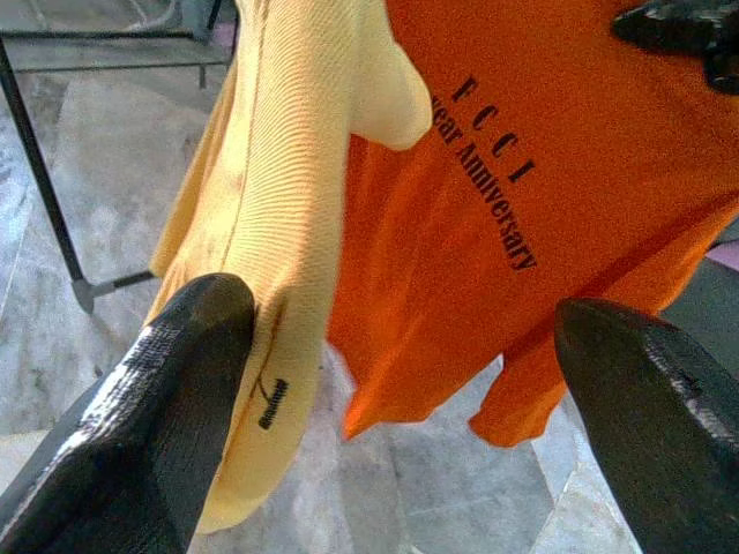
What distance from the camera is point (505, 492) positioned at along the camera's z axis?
85.7 cm

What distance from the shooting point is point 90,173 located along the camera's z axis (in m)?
0.958

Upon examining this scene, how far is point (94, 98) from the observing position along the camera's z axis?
3.579 ft

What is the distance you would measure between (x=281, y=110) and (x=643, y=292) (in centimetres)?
29.3

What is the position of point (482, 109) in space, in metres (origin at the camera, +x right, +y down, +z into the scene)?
(0.082, -0.131, 0.360)

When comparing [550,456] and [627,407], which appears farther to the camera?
[550,456]

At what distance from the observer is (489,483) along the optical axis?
2.813 ft

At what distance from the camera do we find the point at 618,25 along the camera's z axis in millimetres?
294

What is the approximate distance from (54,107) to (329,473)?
98.2 centimetres

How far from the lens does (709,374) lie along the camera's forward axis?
0.067 m

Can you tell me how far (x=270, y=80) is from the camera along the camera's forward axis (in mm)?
120

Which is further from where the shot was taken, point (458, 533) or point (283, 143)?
point (458, 533)

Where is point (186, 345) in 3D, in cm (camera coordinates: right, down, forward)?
(-2.8, 1.0, 6.8)

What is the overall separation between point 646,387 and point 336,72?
97 mm

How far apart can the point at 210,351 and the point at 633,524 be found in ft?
0.234

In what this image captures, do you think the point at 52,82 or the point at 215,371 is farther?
the point at 52,82

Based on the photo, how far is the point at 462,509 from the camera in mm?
811

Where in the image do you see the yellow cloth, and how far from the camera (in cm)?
(277, 231), 10.6 cm
